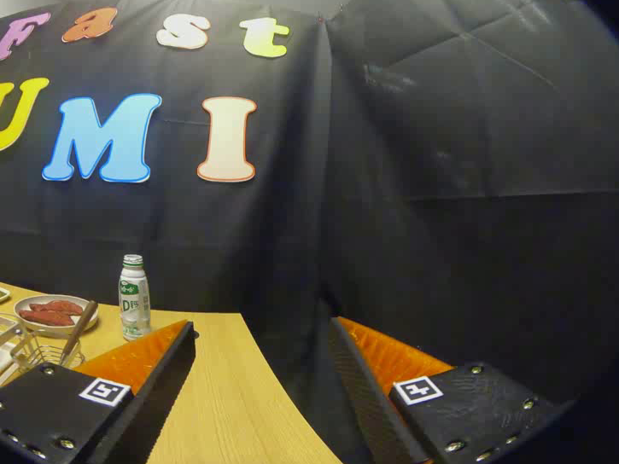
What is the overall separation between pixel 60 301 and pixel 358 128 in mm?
976

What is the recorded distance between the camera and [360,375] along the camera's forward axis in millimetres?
97

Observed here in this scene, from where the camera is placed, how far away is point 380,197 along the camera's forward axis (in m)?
0.700

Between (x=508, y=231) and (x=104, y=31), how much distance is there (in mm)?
1440

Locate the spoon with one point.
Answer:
[78, 330]

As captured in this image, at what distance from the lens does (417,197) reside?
581 mm

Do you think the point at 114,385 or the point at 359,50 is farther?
the point at 359,50

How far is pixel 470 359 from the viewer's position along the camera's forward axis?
40.8 centimetres

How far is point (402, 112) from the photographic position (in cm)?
60.7

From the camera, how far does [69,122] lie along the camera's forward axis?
55.5cm

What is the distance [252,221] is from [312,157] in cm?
31.8

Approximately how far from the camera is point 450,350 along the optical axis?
45.6 cm

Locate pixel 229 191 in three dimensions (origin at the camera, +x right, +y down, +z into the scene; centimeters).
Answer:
(-22.9, -13.3, 77.1)

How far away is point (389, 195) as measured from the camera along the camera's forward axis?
0.669 m

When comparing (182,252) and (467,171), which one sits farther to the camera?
(182,252)

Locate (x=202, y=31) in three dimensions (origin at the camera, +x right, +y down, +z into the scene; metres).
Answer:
(-0.380, -0.897, 0.755)

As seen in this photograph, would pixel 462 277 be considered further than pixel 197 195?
No

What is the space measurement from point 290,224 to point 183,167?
0.378 meters
